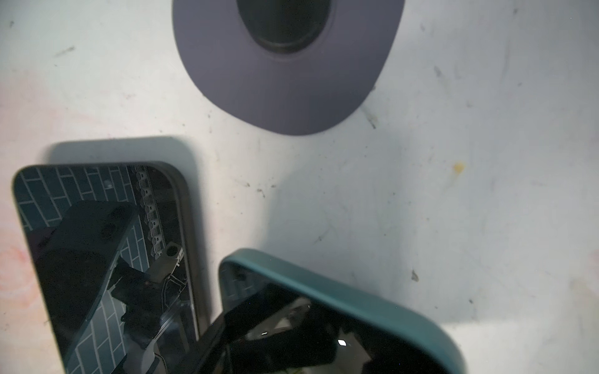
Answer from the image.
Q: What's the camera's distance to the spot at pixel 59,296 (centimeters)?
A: The z-distance from the camera to the spot at pixel 59,296 is 9.7 cm.
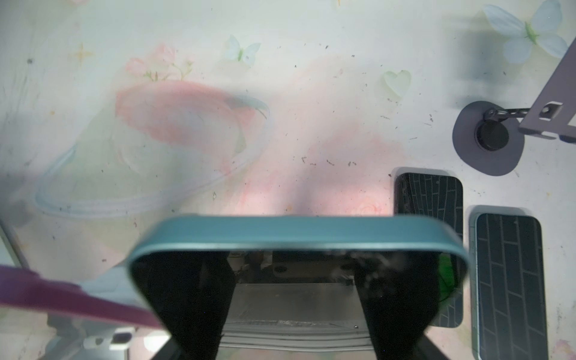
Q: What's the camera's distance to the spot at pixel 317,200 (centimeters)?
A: The z-distance from the camera to the spot at pixel 317,200 is 23.1 cm.
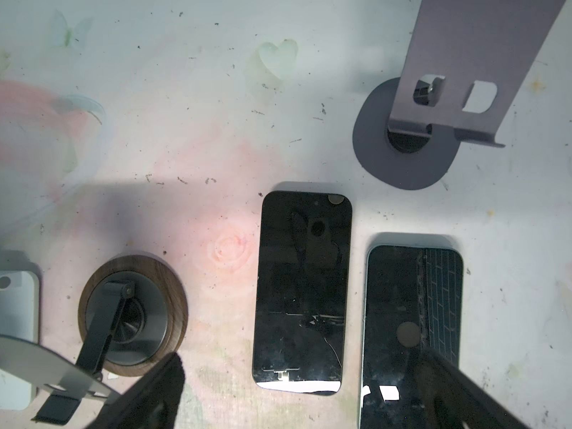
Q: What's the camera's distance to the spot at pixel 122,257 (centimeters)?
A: The z-distance from the camera to the spot at pixel 122,257 is 21.0 cm.
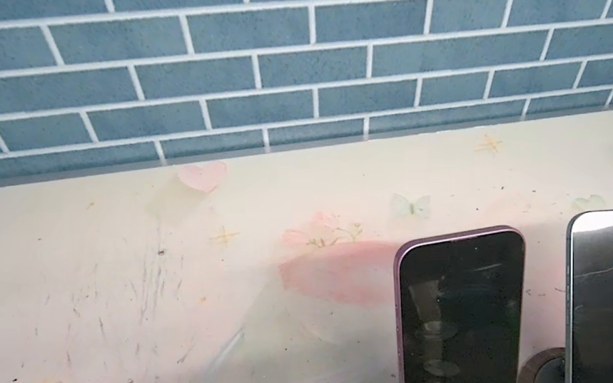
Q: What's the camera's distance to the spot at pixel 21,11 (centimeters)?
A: The z-distance from the camera to the spot at pixel 21,11 is 51.2 cm.
